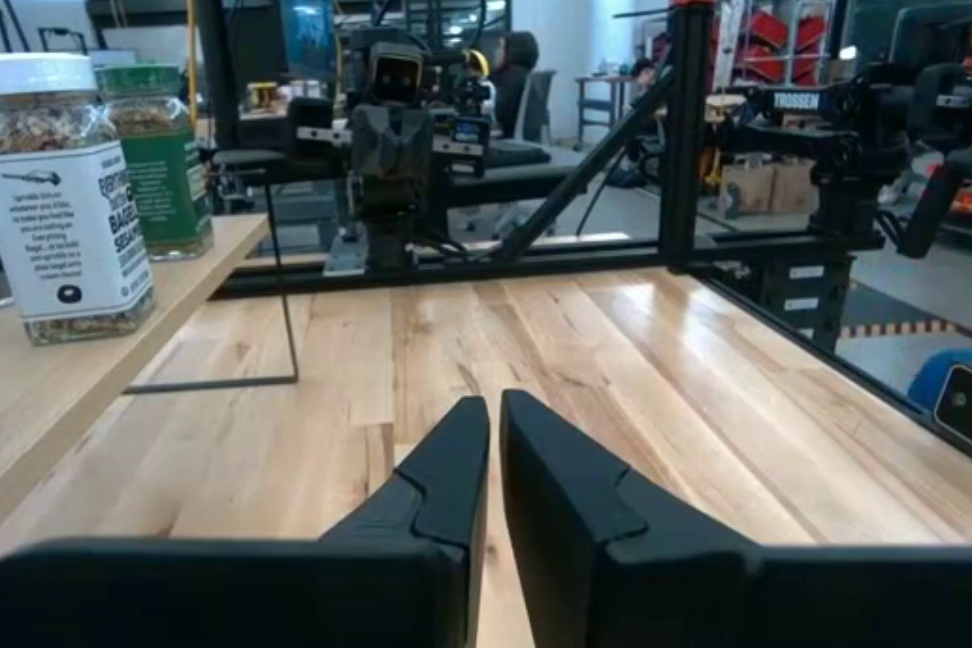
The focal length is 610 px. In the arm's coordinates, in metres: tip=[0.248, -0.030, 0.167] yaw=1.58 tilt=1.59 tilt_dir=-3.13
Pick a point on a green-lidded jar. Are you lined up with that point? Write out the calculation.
Green-lidded jar: at (147, 112)
Going straight down, the gripper lands: below the picture
Error right in the picture ≈ -0.180 m
Error up in the picture ≈ 0.274 m
Picture right, in the arm's axes = (cos(yaw), sin(yaw)) = (cos(1.58), sin(1.58)) = (-0.009, 1.000)
Picture up, in the arm's axes = (-sin(yaw), cos(yaw)) = (-1.000, -0.009)
Move = error right × picture right + error up × picture up = -0.180 × (-0.009, 1.000) + 0.274 × (-1.000, -0.009) = (-0.272, -0.182) m
New position = tip + move = (0.248, -0.030) + (-0.272, -0.182) = (-0.024, -0.212) m
Distance to move = √((-0.272)² + (-0.182)²) = 0.327 m
Lined up (within 0.02 m)? 0.327 ≥ 0.02, so no
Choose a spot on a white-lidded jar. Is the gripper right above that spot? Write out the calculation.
White-lidded jar: at (48, 159)
Going straight down, the gripper lands: below the picture
Error right in the picture ≈ -0.154 m
Error up in the picture ≈ 0.130 m
Picture right, in the arm's axes = (cos(yaw), sin(yaw)) = (cos(1.58), sin(1.58)) = (-0.009, 1.000)
Picture up, in the arm's axes = (-sin(yaw), cos(yaw)) = (-1.000, -0.009)
Move = error right × picture right + error up × picture up = -0.154 × (-0.009, 1.000) + 0.130 × (-1.000, -0.009) = (-0.129, -0.155) m
New position = tip + move = (0.248, -0.030) + (-0.129, -0.155) = (0.119, -0.185) m
Distance to move = √((-0.129)² + (-0.155)²) = 0.202 m
Lined up (within 0.02 m)? 0.202 ≥ 0.02, so no
